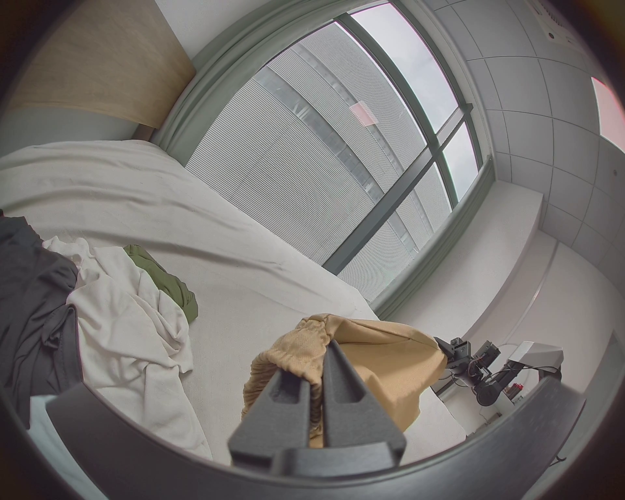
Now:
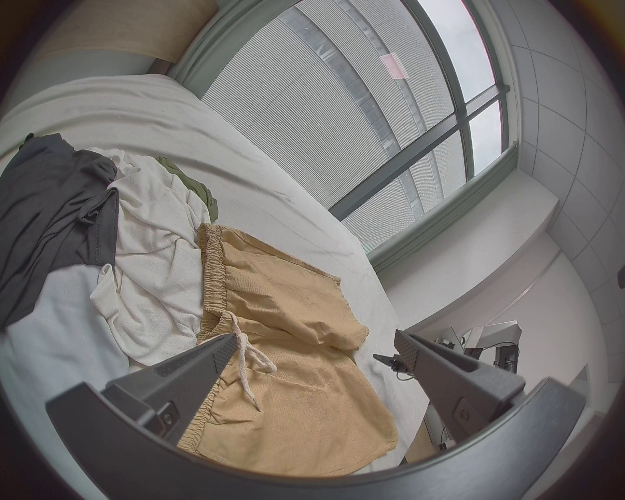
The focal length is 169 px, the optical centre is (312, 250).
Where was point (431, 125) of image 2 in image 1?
[407, 163]
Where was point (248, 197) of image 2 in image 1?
[233, 278]
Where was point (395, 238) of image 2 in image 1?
[394, 281]
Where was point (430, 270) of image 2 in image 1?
[437, 305]
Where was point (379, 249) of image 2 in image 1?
[381, 296]
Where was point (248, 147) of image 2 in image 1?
[234, 215]
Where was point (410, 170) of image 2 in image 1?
[397, 211]
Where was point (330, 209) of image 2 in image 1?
[325, 264]
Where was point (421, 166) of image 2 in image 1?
[406, 205]
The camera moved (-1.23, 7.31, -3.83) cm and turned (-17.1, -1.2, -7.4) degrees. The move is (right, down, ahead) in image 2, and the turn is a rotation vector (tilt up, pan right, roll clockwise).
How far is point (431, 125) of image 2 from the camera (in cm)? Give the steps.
Same point in image 1: (407, 163)
Lens distortion: too large to triangulate
Depth ≈ 108.9 cm
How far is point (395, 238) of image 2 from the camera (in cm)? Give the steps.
Same point in image 1: (394, 281)
Lens distortion: too large to triangulate
Depth ≈ 175.4 cm
